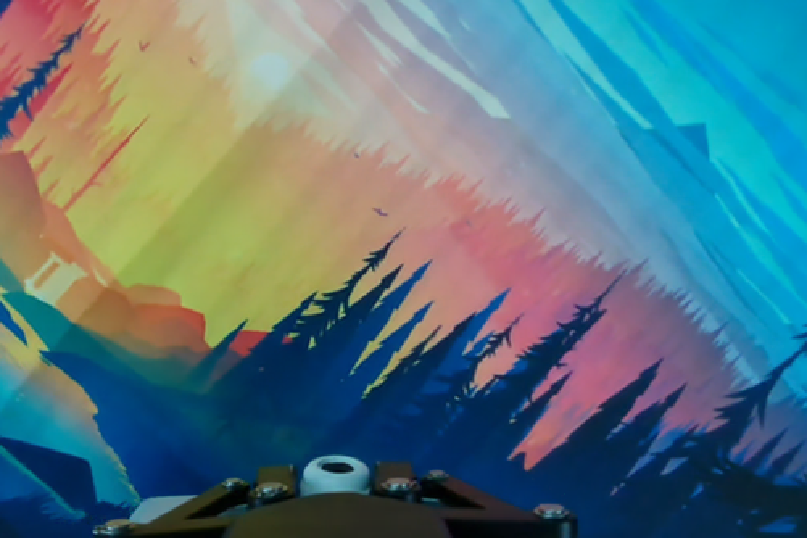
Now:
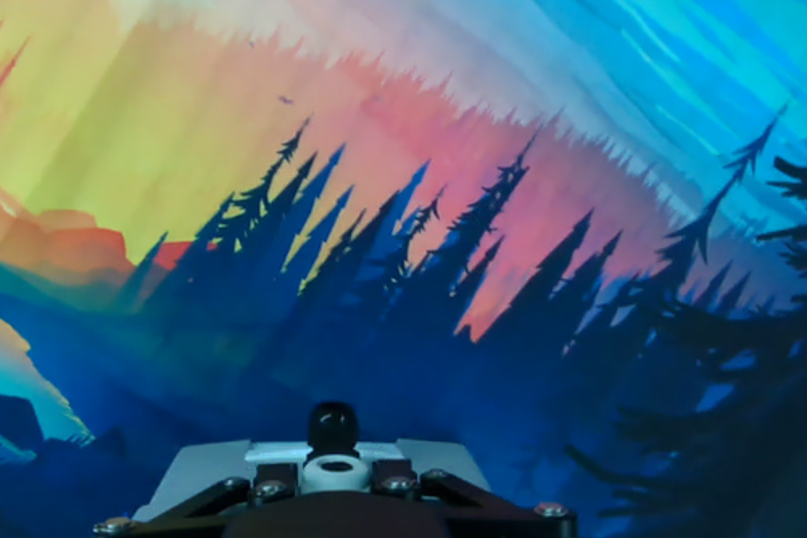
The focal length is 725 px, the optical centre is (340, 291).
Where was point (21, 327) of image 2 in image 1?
[93, 391]
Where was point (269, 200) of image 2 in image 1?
[349, 304]
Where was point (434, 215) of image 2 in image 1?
[506, 341]
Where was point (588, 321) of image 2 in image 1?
[640, 466]
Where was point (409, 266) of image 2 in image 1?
[474, 387]
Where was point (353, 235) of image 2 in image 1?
[424, 350]
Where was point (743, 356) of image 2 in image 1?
[784, 522]
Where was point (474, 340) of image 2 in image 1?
[526, 468]
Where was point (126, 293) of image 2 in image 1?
[198, 373]
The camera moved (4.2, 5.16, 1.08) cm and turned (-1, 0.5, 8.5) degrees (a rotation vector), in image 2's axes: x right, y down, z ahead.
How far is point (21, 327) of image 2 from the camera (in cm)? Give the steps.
Same point in image 1: (93, 391)
Lens distortion: small
Corrected for the turn = (93, 391) rotated by (1, -0.5, -8.5) degrees = (103, 414)
Shift in y = 414 - 327 = 87 px
Pixels from centre = 414 - 291 = 123 px
Depth = (focal length * move down - pixels from centre * move ahead) / shift = (725 * 5.16 - 123 * 1.08) / 87 = (3741 - 132.84) / 87 = 3608.16 / 87 = 41.5 cm
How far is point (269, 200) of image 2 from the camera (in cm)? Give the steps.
Same point in image 1: (349, 304)
Lens distortion: small
Corrected for the turn = (349, 304) rotated by (1, -0.5, -8.5) degrees = (344, 290)
Shift in y = 290 - 200 = 90 px
Pixels from centre = 290 - 291 = -1 px
Depth = (focal length * move down - pixels from centre * move ahead) / shift = (725 * 5.16 - (-1) * 1.08) / 90 = (3741 - (-1.08)) / 90 = 3742.08 / 90 = 41.6 cm
